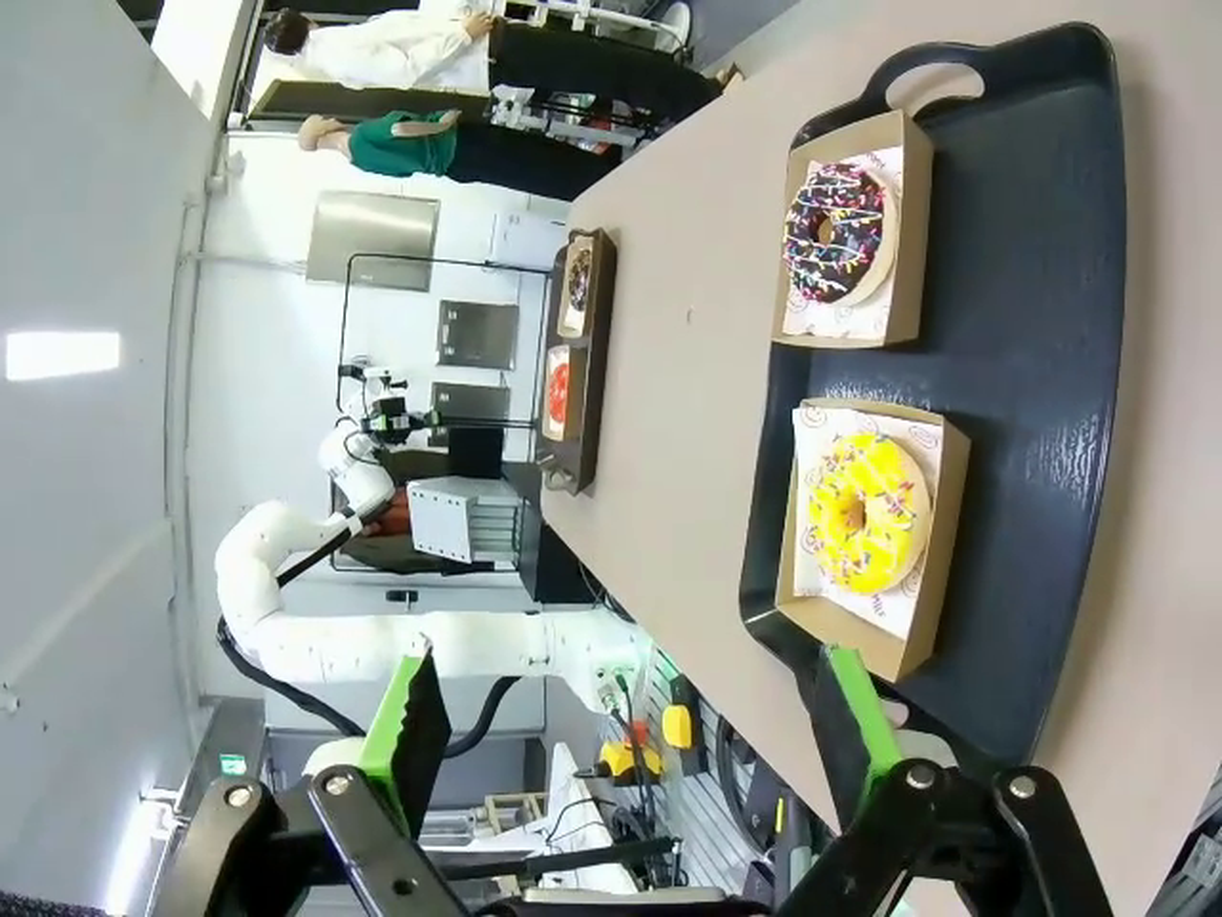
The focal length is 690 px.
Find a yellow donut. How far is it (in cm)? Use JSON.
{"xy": [871, 495], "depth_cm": 37.2}
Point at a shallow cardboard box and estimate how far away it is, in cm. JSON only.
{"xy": [888, 658], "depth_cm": 35.6}
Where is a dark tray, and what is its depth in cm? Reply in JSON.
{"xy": [1016, 354], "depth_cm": 31.0}
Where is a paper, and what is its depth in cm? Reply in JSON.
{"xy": [888, 610], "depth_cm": 37.1}
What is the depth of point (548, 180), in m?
2.87
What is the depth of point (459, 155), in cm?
267.1
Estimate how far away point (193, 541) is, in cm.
400.3
